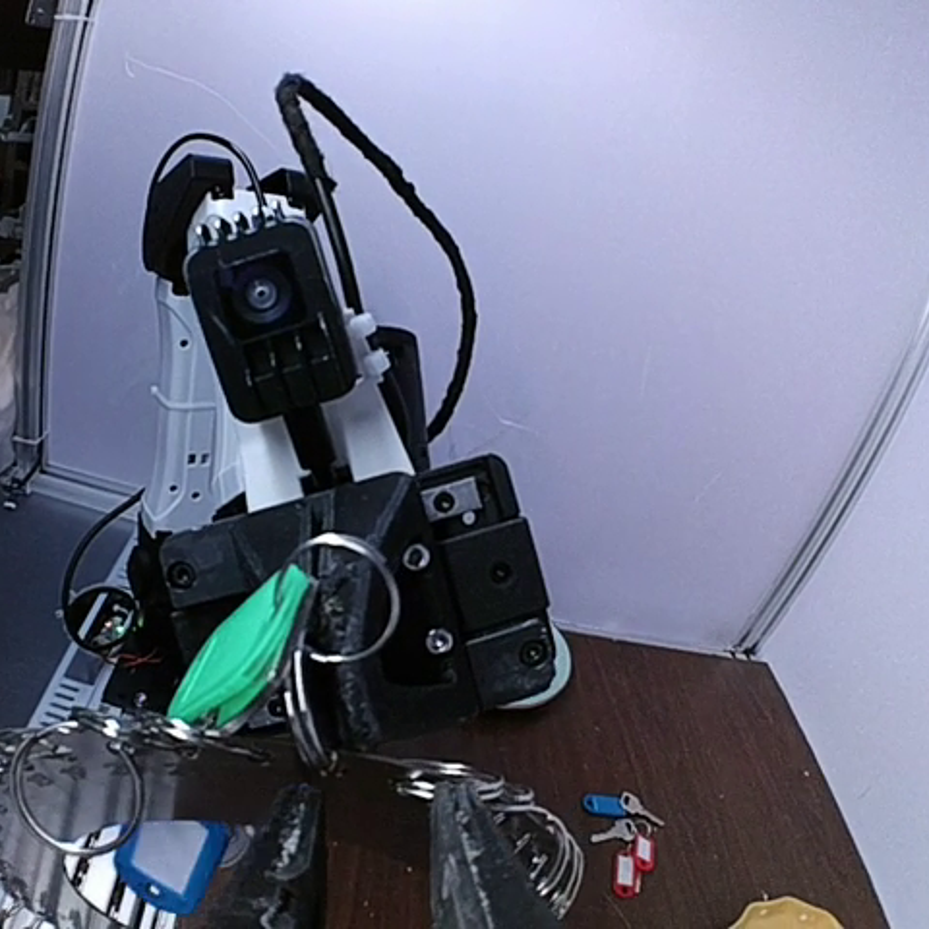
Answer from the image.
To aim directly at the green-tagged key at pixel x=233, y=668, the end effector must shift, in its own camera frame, up.
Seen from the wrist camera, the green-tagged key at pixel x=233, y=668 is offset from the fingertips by 2.1 centimetres left.
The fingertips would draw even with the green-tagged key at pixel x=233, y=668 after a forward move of 0.8 centimetres.
